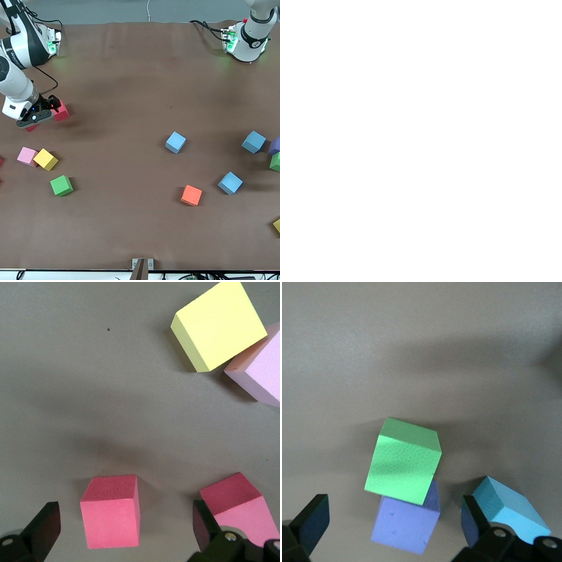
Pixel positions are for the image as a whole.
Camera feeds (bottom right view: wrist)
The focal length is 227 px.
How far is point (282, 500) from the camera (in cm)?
29.9
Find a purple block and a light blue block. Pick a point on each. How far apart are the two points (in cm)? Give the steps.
Purple block: pixel (407, 523), depth ≈ 23.4 cm
Light blue block: pixel (507, 506), depth ≈ 22.8 cm
Offset across the image ≈ 10.3 cm
Depth offset = 23.4 - 22.8 = 0.6 cm
Total distance = √(offset across the image² + depth offset²) = √(10.3² + 0.6²) = 10.3 cm
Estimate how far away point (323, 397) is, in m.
0.257
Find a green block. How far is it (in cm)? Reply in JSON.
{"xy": [405, 460], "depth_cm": 21.0}
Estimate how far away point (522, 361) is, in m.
0.240
